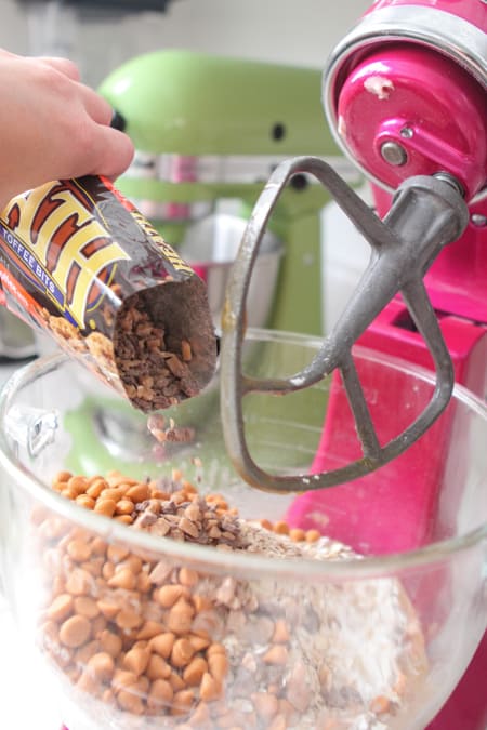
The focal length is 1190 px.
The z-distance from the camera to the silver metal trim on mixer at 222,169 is 102.0 centimetres.
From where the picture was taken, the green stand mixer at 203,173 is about 100.7 centimetres away.
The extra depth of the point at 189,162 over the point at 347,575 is 35.8 centimetres.
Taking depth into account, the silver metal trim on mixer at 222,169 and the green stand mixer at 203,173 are 2.1 centimetres apart.
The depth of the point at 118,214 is 69.3 centimetres.
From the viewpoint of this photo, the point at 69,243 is 68.6 centimetres away.
